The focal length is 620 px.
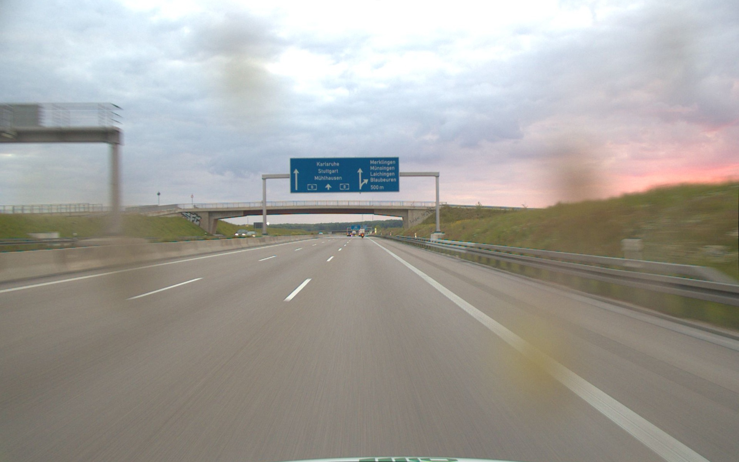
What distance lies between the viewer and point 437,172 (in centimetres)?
7382

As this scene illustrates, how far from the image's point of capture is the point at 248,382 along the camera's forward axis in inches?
250

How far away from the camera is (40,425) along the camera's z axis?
16.3ft

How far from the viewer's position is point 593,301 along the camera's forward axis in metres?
14.0

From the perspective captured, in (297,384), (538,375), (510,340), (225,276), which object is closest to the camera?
(297,384)

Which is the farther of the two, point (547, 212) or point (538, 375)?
point (547, 212)

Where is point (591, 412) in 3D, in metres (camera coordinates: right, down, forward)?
(1.88, 1.54, 5.42)

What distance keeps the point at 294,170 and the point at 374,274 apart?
5231cm

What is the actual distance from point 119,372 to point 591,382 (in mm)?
5028

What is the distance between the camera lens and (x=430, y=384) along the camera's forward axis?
632 cm

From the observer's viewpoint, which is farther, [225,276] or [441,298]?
[225,276]

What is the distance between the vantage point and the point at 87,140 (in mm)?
28334

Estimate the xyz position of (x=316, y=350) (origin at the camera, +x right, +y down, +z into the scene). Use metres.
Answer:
(-0.76, 1.52, 8.03)

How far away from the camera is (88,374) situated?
6692 millimetres

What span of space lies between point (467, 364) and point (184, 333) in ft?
14.3

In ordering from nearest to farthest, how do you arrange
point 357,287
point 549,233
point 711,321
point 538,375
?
point 538,375
point 711,321
point 357,287
point 549,233

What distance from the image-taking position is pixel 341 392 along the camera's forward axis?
5.98 metres

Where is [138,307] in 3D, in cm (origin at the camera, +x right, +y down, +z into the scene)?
(-482, 155, 1266)

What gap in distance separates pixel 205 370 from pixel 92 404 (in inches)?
59.8

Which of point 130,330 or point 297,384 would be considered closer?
point 297,384

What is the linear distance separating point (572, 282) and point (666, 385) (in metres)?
11.8

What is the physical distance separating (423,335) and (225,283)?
10112mm

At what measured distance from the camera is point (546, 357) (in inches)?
304
